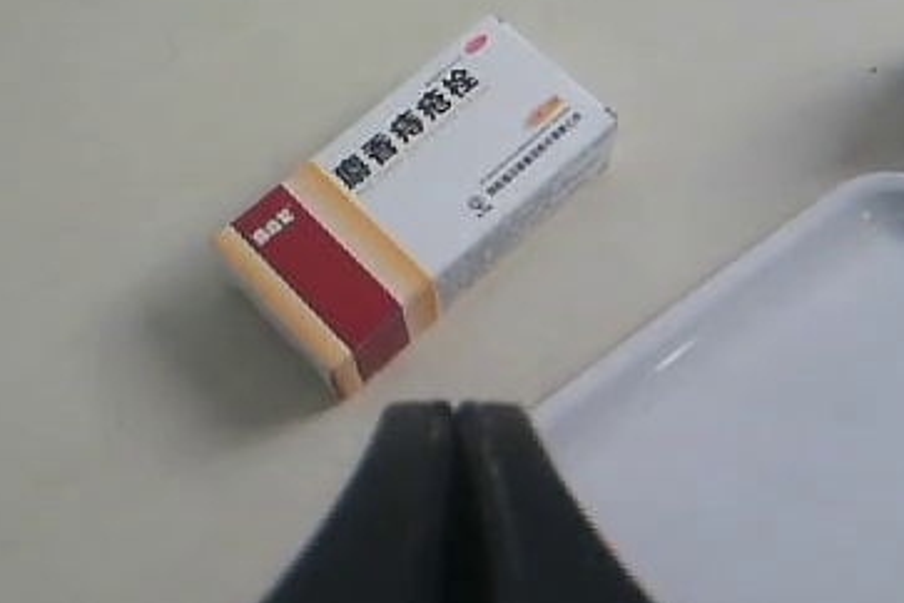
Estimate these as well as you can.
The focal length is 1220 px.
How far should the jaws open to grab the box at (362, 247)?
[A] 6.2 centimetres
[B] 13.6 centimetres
A
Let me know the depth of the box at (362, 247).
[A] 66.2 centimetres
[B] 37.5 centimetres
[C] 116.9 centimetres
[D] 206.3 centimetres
B
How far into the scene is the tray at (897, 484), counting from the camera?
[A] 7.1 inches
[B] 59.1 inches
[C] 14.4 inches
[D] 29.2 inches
C
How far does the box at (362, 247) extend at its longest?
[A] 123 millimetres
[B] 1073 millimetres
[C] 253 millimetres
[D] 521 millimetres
A
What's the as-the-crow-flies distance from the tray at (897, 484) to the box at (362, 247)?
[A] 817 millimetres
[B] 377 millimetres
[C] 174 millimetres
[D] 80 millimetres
C
